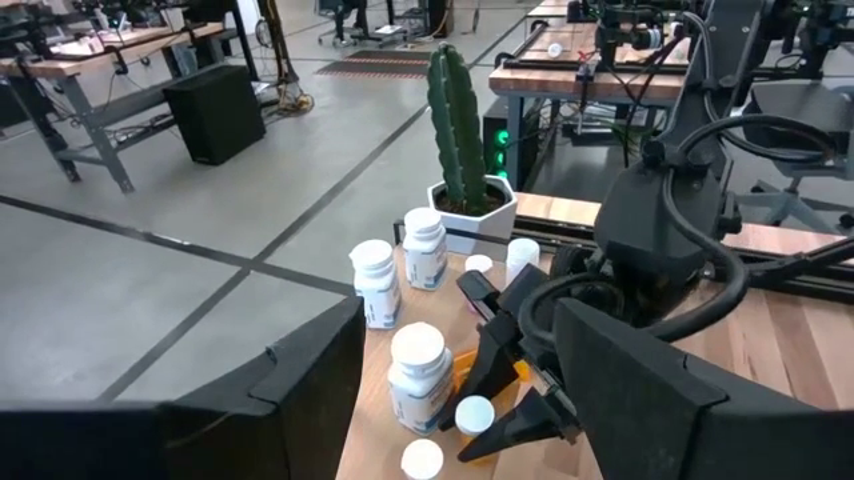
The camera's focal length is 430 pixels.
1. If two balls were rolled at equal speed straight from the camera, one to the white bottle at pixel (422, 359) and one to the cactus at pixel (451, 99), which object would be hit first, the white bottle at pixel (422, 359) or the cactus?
The white bottle
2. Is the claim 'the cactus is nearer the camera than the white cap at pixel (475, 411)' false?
Yes
